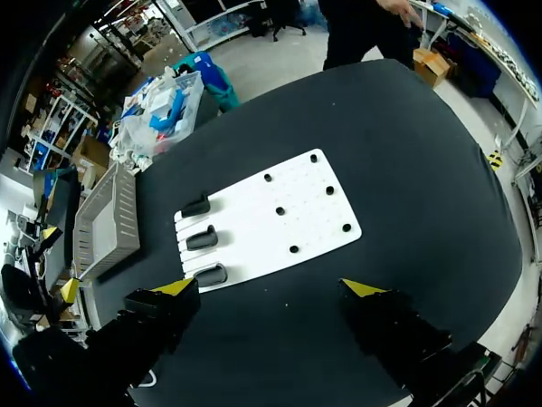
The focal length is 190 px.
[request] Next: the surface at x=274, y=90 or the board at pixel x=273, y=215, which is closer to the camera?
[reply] the board at pixel x=273, y=215
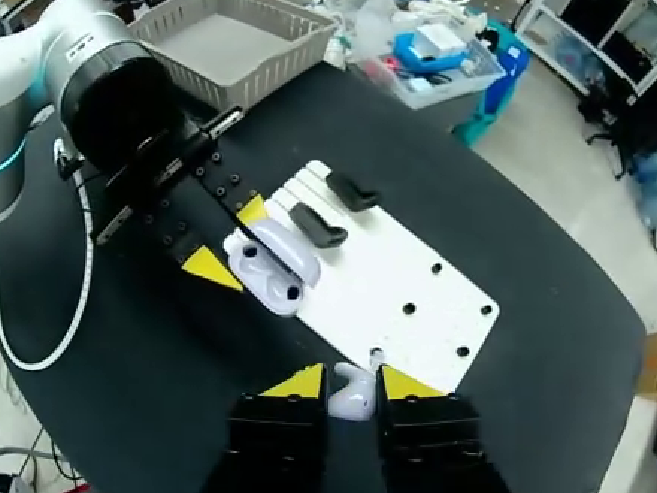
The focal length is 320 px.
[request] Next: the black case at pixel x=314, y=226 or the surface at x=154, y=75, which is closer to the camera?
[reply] the surface at x=154, y=75
